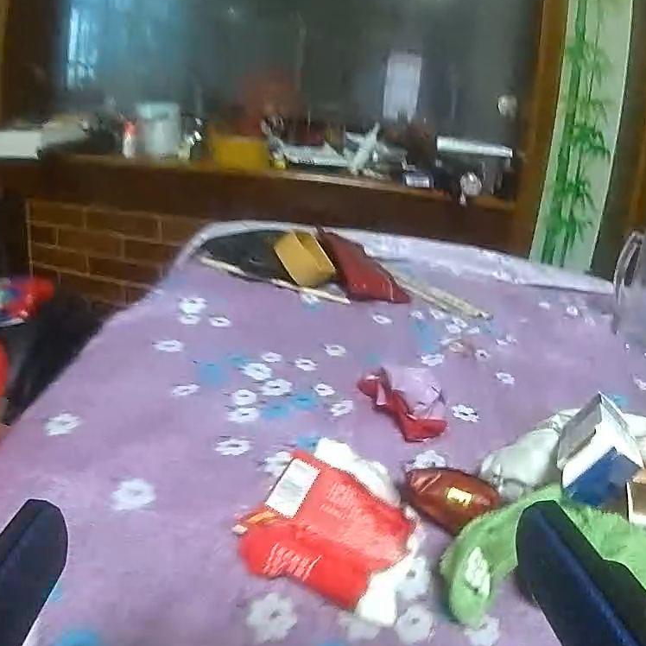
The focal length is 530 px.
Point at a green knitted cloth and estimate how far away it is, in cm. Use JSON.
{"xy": [481, 554], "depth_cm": 23.0}
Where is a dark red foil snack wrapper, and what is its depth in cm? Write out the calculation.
Position in the image: (452, 499)
Edge pixels: (430, 518), (466, 472)
Apparent size = √((466 − 430)² + (518 − 472)²) = 58 px
True size ≈ 3.2 cm
Distance from the camera = focal length × true size ÷ apparent size = 530 × 3.2 ÷ 58 = 29.2 cm
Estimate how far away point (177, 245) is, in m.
1.068
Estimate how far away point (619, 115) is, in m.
0.951
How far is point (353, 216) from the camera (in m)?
0.980
